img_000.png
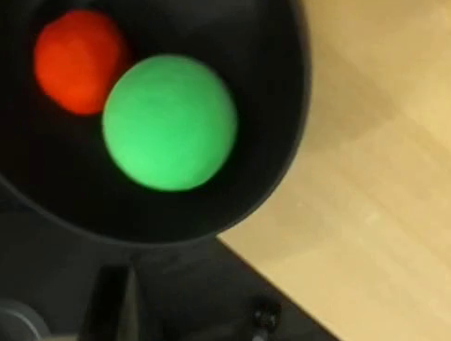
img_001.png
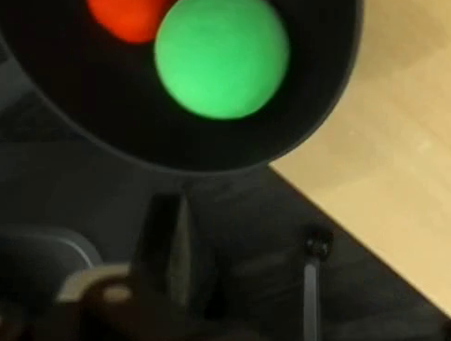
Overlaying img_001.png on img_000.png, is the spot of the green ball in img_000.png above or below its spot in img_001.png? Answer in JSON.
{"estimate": "below"}
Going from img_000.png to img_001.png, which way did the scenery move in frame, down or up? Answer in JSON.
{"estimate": "up"}
